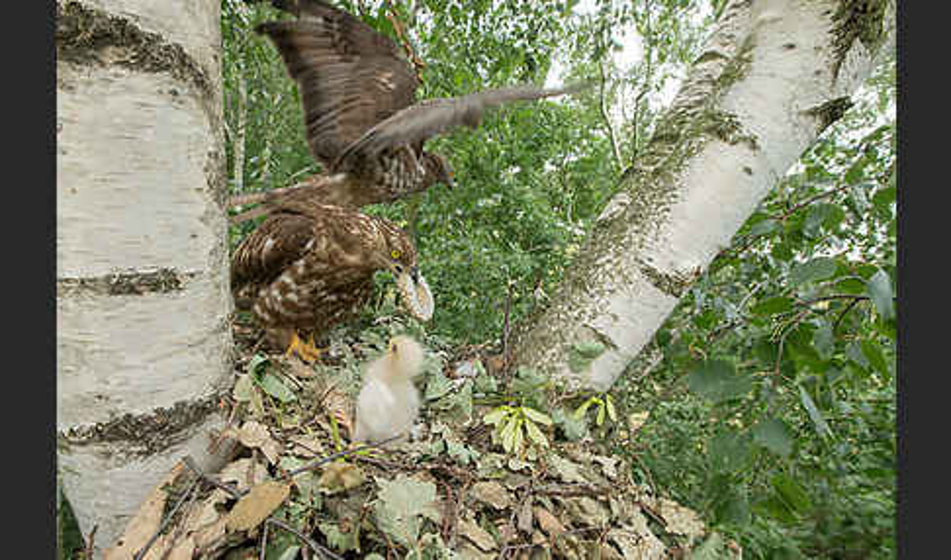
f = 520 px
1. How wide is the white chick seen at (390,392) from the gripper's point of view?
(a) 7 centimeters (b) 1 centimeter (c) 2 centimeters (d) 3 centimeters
a
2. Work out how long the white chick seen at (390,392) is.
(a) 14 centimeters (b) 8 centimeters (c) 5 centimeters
a
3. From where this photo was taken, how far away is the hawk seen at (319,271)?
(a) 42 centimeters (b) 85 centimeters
b
